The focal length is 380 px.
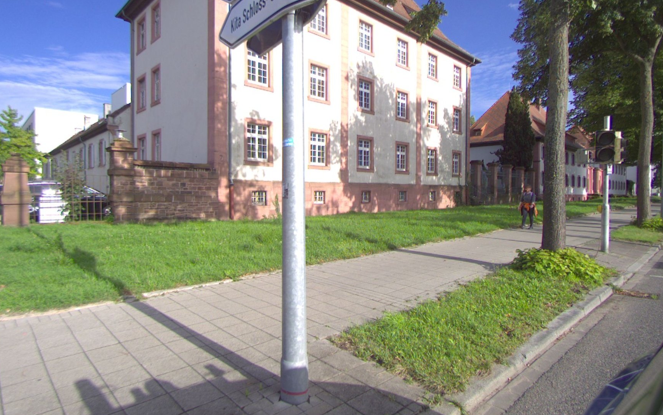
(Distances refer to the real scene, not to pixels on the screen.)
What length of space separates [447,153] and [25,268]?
27.3 m

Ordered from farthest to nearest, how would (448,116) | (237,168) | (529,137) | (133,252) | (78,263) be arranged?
(529,137), (448,116), (237,168), (133,252), (78,263)

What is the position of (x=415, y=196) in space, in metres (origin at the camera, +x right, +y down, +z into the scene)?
(5.65, -0.69, 25.93)

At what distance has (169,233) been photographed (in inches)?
363

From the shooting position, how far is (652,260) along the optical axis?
29.9ft

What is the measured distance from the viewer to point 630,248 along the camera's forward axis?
10.7m

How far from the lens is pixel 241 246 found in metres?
8.10

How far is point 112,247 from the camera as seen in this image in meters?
7.49

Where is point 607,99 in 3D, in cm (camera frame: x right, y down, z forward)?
(1532, -581, 2194)

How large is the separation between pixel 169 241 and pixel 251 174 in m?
8.64

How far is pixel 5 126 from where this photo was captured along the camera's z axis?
29.0m

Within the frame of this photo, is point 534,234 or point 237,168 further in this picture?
point 237,168

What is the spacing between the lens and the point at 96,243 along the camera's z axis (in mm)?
7871

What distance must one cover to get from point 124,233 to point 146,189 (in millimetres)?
4609

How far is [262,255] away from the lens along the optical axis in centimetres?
739

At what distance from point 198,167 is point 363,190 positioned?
1043 centimetres

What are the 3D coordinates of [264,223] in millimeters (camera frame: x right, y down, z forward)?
(-2007, 458, 11245)

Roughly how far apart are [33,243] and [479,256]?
902cm

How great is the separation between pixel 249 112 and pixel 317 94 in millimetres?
14617

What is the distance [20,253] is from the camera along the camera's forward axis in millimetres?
6916

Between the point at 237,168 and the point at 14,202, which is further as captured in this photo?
the point at 237,168

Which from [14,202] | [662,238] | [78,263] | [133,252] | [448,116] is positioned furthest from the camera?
[448,116]
